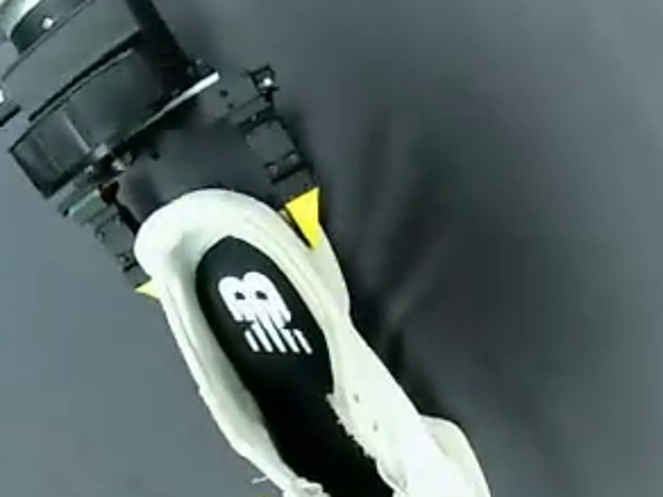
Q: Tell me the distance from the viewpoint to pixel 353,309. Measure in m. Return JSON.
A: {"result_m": 0.29}
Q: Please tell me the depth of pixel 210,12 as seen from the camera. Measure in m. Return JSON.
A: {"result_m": 0.33}
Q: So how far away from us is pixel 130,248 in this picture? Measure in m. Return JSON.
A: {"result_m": 0.26}
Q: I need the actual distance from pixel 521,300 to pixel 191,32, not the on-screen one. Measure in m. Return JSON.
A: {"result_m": 0.30}
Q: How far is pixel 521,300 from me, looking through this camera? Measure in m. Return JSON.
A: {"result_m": 0.28}
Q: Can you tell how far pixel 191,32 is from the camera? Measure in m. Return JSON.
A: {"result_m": 0.32}
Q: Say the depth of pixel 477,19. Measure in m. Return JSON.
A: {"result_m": 0.30}
